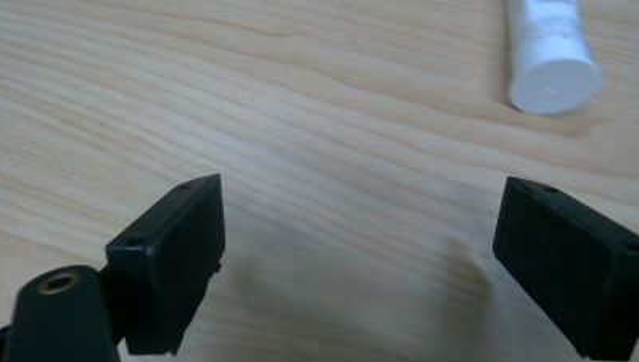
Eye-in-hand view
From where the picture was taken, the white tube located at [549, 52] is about 0.117 meters away.
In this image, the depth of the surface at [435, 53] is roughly 0.150 meters.
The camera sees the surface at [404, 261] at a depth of 0.109 meters.
